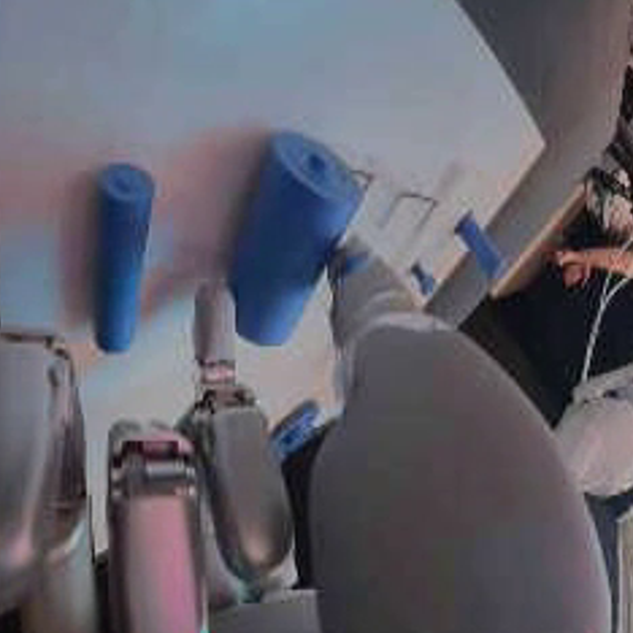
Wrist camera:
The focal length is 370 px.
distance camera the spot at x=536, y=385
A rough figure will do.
~235 centimeters
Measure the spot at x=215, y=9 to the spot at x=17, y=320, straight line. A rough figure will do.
~9 centimeters
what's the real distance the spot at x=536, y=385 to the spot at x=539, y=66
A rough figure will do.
~265 centimeters
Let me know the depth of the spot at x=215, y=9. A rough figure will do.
~8 centimeters
